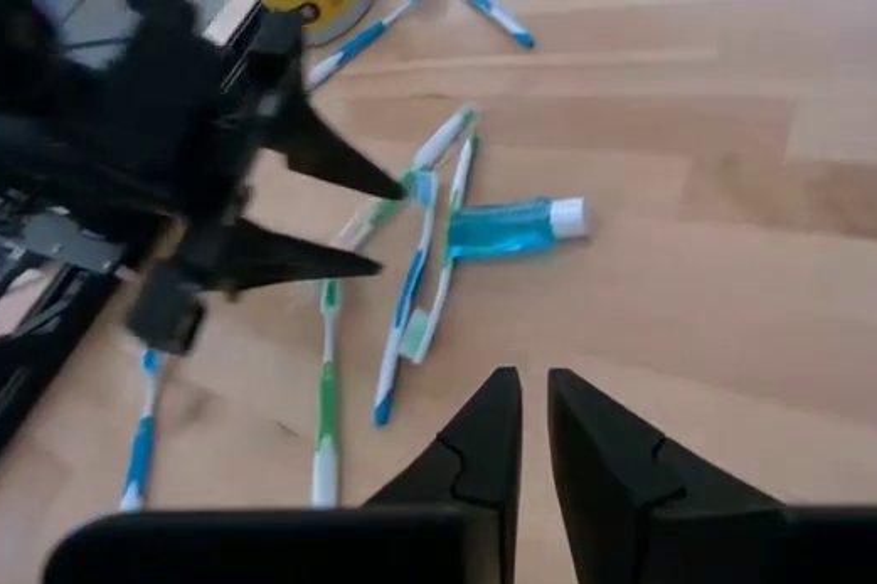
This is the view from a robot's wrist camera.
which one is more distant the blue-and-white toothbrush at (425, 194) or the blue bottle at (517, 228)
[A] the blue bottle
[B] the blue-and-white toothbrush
B
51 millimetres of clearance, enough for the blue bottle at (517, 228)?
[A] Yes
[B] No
A
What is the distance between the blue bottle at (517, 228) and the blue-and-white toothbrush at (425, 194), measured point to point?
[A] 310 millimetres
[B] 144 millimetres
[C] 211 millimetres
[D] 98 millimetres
D
